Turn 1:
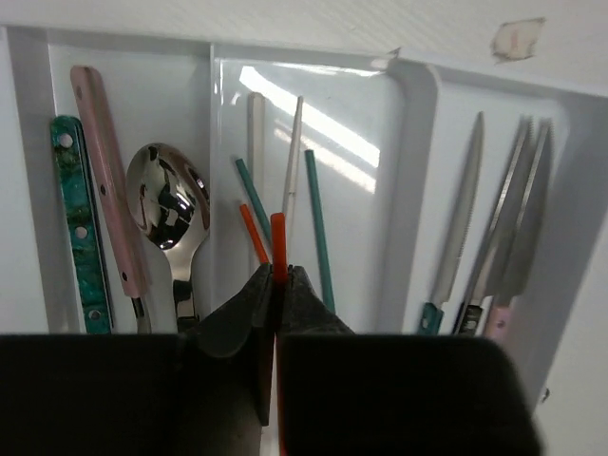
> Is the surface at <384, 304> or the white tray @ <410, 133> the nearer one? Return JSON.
{"estimate": "white tray @ <410, 133>"}
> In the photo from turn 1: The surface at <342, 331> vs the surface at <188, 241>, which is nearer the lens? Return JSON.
{"estimate": "surface at <342, 331>"}
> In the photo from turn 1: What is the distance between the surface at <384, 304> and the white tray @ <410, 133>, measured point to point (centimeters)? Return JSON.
{"estimate_cm": 10.3}
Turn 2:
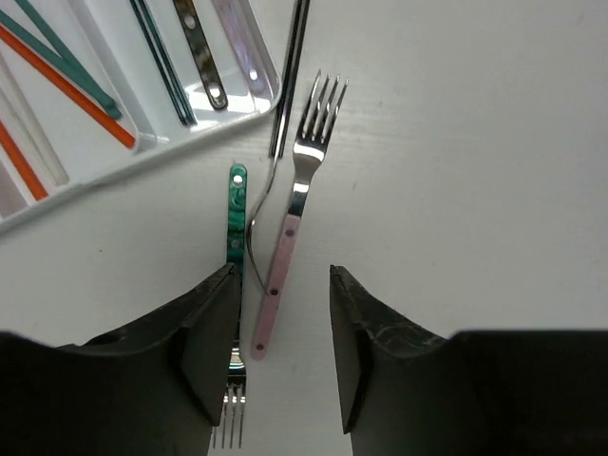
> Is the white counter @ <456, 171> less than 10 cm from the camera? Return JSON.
{"estimate": false}
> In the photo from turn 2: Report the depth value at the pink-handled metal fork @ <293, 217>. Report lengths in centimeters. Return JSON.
{"estimate_cm": 27.5}
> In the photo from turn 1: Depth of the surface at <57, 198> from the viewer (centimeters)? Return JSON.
{"estimate_cm": 18.5}
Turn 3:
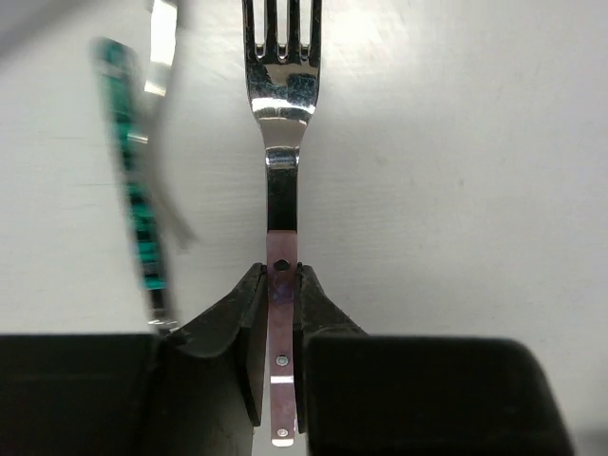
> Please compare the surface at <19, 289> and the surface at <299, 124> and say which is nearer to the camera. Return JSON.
{"estimate": "surface at <299, 124>"}
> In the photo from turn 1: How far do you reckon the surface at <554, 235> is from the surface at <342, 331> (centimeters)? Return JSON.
{"estimate_cm": 20.8}
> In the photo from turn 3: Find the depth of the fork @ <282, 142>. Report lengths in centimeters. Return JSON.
{"estimate_cm": 13.3}
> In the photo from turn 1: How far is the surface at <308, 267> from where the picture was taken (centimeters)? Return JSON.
{"estimate_cm": 22.1}
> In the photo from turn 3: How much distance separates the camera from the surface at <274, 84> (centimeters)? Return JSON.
{"estimate_cm": 13.0}
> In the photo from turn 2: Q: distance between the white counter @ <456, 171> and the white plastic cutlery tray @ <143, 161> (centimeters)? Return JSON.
{"estimate_cm": 23.0}
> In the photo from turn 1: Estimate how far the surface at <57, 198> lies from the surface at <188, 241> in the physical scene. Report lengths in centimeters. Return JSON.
{"estimate_cm": 6.8}
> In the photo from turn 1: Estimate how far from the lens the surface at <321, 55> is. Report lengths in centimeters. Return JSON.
{"estimate_cm": 17.7}
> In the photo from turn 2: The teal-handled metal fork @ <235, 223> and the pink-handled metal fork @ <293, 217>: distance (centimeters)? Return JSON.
{"estimate_cm": 4.2}
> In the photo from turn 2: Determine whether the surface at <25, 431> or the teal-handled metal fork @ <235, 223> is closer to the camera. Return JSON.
{"estimate": "surface at <25, 431>"}
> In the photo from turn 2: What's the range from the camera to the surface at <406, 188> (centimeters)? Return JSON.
{"estimate_cm": 28.6}
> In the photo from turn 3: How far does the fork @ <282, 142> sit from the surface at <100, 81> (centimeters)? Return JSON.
{"estimate_cm": 10.2}
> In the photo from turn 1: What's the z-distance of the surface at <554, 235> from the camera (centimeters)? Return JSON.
{"estimate_cm": 22.7}
